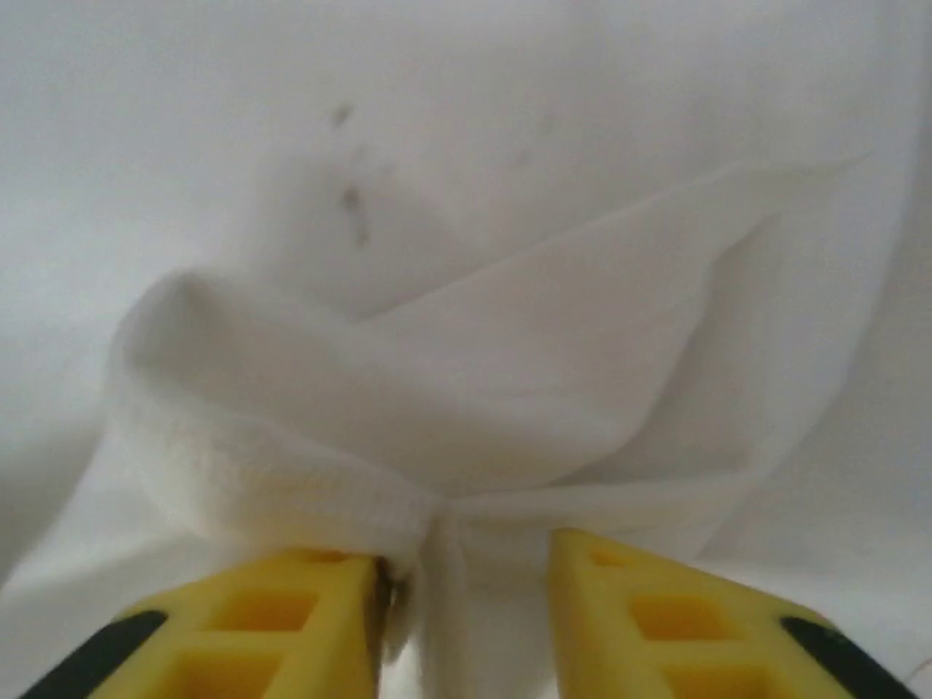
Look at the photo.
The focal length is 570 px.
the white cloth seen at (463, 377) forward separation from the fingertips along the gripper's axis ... 10 mm
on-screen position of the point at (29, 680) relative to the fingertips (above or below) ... below
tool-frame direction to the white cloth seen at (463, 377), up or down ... up
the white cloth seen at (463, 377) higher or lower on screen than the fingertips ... higher
